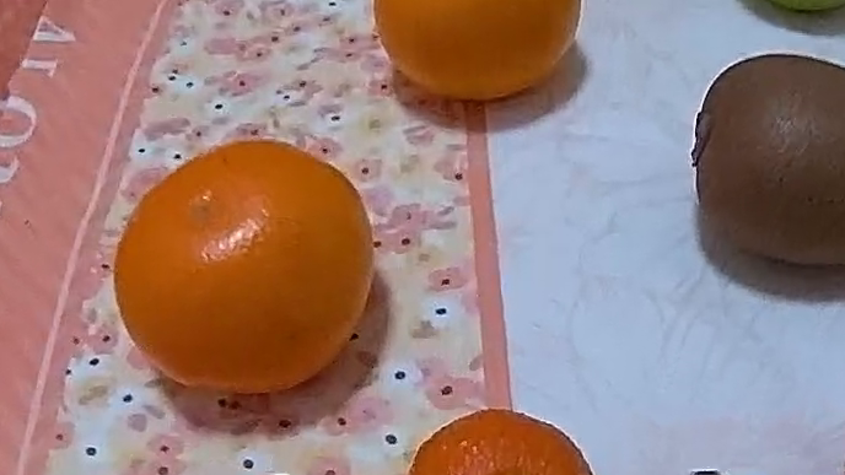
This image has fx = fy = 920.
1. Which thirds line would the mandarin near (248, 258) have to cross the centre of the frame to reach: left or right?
Right
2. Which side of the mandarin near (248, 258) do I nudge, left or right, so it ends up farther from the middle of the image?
Right
